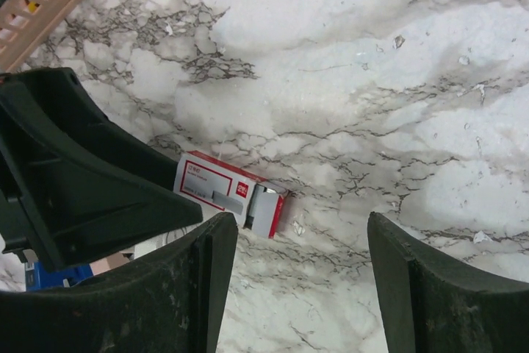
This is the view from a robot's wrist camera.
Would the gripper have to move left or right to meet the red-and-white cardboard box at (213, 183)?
Left, I think.
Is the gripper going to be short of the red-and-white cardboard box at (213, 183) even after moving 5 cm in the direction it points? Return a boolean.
true
